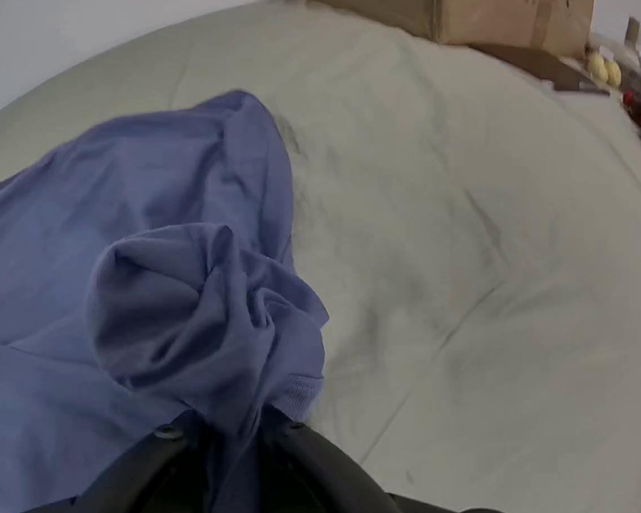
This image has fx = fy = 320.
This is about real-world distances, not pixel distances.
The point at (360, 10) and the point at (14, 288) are 0.731 m apart.
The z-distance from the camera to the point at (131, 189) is 0.184 m.
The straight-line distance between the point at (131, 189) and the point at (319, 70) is 0.255 m.
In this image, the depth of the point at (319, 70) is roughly 0.329 m.
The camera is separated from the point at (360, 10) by 0.543 m.
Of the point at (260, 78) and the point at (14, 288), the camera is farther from the point at (260, 78).
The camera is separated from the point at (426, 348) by 0.147 m.
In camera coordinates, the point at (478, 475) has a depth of 0.112 m.
